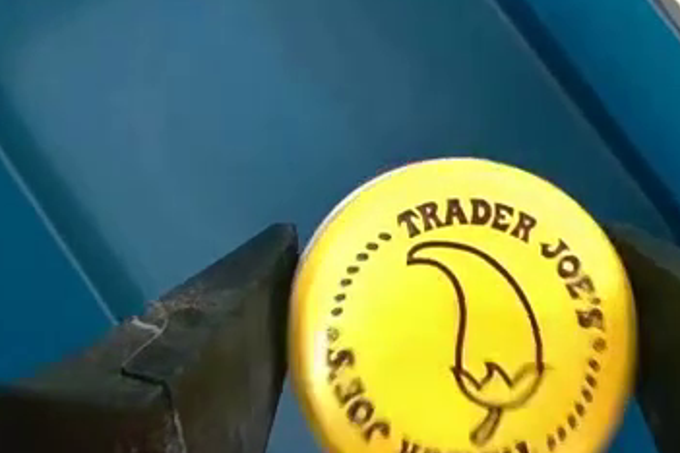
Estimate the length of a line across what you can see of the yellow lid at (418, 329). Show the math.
Real span ≈ 4.5 cm
Endpoints: (291, 329), (634, 329)
Span in the image = 634 − 291 = 343 px
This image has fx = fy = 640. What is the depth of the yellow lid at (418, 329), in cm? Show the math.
Distance from the camera = focal length × real span / span in the image = 640 × 4.5 / 343 = 8.4 cm
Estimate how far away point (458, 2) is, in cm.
22.2
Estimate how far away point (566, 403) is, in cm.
8.1
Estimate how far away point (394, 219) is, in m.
0.085
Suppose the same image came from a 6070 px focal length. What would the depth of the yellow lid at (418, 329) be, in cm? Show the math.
Distance from the camera = focal length × real span / span in the image = 6070 × 4.5 / 343 = 79.6 cm
